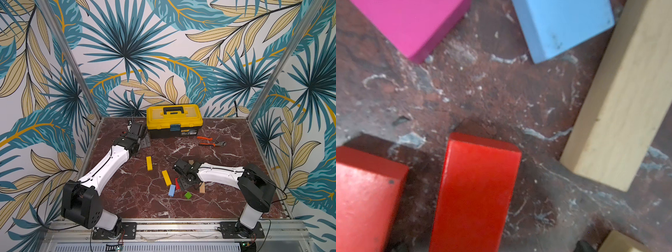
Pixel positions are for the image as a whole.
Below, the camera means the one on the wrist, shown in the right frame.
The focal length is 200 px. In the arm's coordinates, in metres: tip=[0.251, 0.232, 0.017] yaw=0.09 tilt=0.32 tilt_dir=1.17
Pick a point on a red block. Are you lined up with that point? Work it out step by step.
Red block: at (475, 206)
Where the gripper would land: (491, 251)
Offset right in the picture ≈ -0.008 m
Offset up in the picture ≈ 0.027 m
Picture right, in the arm's axes = (cos(yaw), sin(yaw)) = (cos(0.09), sin(0.09)) = (0.996, 0.090)
Picture up, in the arm's axes = (-sin(yaw), cos(yaw)) = (-0.090, 0.996)
Move = offset right * picture right + offset up * picture up = -0.008 * (0.996, 0.090) + 0.027 * (-0.090, 0.996) = (-0.010, 0.026) m
Target = tip + move = (0.251, 0.232) + (-0.010, 0.026) = (0.241, 0.258) m
Distance to move = sqrt((-0.010)^2 + 0.026^2) = 0.028 m
Lined up (within 0.02 m)? 0.028 >= 0.02, so no
